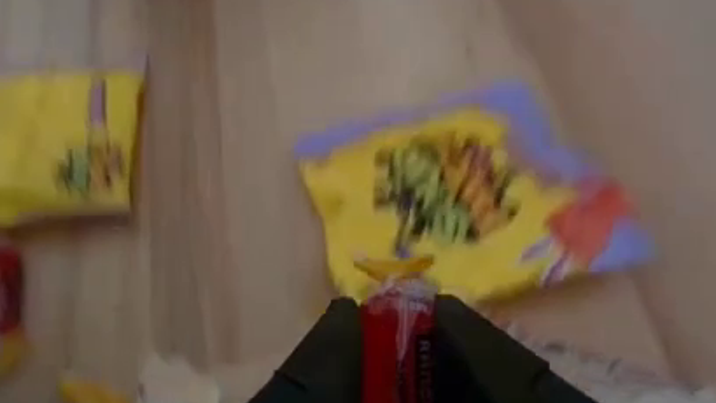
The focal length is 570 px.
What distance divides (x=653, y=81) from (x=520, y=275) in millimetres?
97

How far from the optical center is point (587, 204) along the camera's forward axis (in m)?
0.160

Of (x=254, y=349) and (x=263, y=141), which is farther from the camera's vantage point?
(x=263, y=141)

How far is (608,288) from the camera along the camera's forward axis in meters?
0.163

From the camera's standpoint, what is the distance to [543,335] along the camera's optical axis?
156 mm

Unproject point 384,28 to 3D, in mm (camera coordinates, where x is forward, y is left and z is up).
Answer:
(219, -10, 65)

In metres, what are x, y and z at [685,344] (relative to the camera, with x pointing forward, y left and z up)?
(0.154, -0.088, -0.038)

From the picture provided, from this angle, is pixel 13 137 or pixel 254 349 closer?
pixel 254 349

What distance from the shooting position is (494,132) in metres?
0.179

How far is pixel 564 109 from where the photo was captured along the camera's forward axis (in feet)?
0.641

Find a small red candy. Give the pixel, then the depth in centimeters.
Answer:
(398,372), 9.5 centimeters

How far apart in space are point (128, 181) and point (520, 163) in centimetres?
12.4

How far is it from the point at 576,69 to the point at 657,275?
0.079 meters

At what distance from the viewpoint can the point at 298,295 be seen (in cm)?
16.5

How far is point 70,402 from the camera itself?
14.9 cm

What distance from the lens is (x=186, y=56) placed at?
0.711 feet

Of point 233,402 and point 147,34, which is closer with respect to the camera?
point 233,402

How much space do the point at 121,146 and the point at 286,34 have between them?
0.251 feet
